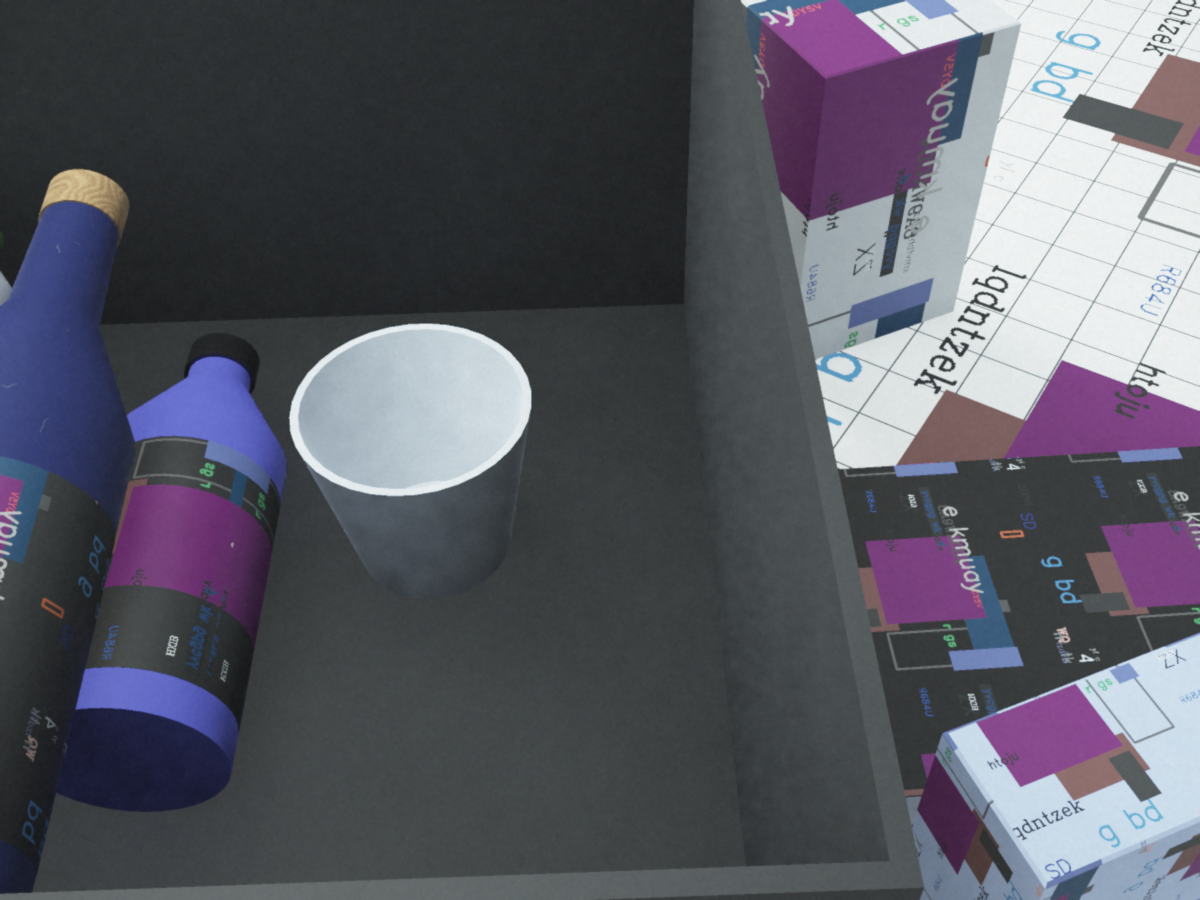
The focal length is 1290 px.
Give me the range from the camera to the bottle at pixel 181,593. (in cm)
44.2 cm
How wide do my fingers need to spread to hold the cup? (in cm)
8.4 cm
Guess how far the cup is from the lens. (in cm)
54.0 cm
how far is the box at pixel 880,149 from the cup at pixel 416,438 in real life
(in cm)
22.7 cm
